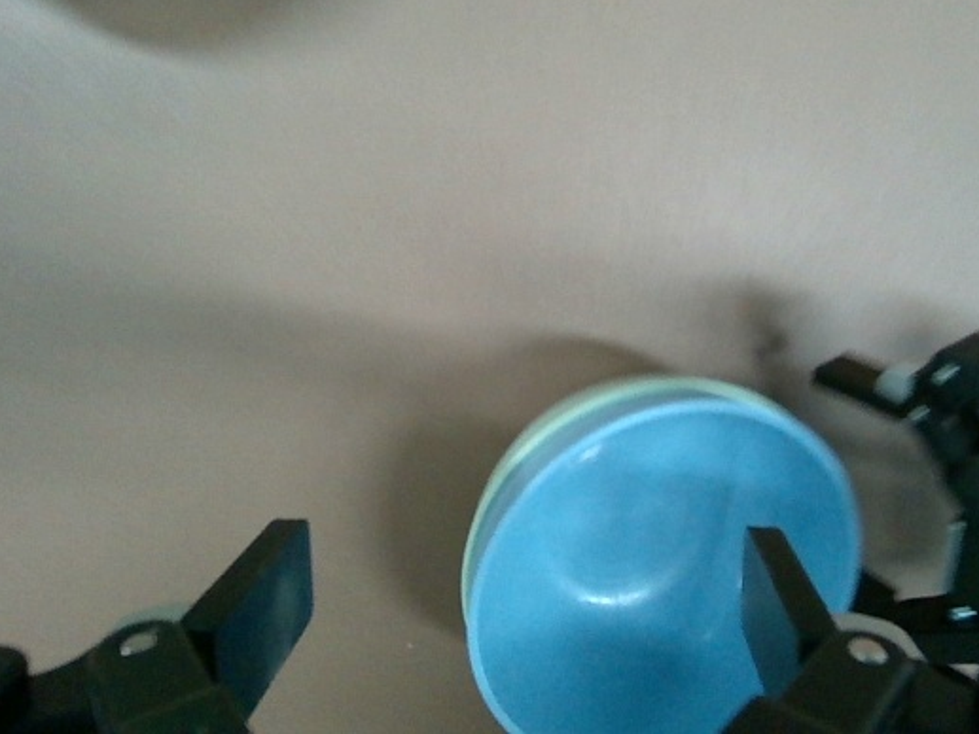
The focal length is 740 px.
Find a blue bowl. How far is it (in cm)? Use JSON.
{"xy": [616, 511], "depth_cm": 27.7}
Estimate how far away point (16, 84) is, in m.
0.229
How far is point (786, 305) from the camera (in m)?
0.294
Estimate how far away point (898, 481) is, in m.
0.319
